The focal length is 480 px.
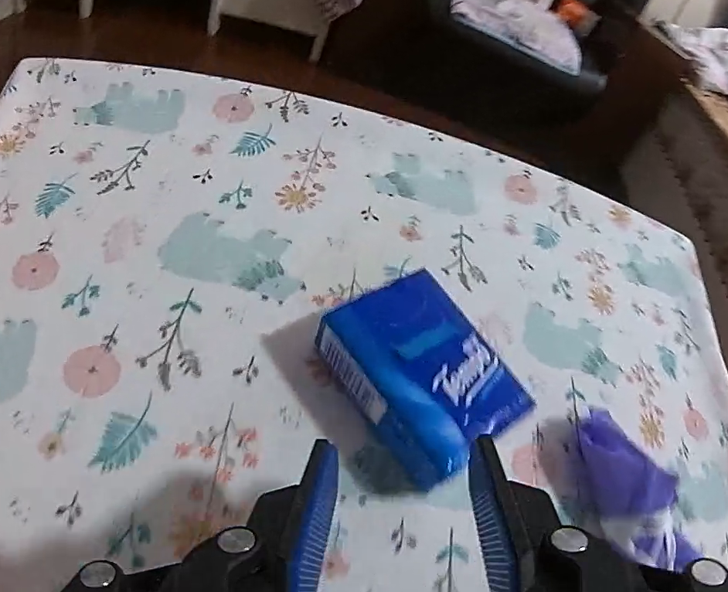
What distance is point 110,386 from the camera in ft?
0.506

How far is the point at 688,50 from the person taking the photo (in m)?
1.000

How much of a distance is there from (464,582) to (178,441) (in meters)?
0.113

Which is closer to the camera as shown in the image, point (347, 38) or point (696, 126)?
point (696, 126)

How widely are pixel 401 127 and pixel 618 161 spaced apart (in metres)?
1.239

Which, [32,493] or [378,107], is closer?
[32,493]

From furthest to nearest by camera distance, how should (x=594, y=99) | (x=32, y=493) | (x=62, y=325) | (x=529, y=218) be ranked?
(x=594, y=99) → (x=529, y=218) → (x=62, y=325) → (x=32, y=493)

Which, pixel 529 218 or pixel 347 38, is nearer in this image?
pixel 529 218

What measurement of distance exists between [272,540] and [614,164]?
4.800ft

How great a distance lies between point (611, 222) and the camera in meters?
0.303

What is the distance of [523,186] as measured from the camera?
290 millimetres

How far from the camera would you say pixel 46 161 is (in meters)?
0.202

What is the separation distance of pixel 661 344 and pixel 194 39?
148.2 cm

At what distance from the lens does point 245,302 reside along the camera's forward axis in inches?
7.56

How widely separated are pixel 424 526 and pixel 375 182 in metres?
0.178

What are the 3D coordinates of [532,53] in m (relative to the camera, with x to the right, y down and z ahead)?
(0.409, -0.619, 1.033)

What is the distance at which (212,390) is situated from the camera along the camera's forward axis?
0.166 meters

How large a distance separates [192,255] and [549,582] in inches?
7.17

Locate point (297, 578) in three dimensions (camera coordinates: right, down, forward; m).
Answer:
(-0.012, 0.048, 0.071)

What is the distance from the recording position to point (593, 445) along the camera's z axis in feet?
0.563

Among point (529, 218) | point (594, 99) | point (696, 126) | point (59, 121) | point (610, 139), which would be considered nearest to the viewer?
point (59, 121)

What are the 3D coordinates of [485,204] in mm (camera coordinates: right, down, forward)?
(72, -56, 275)

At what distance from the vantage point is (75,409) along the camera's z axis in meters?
0.145
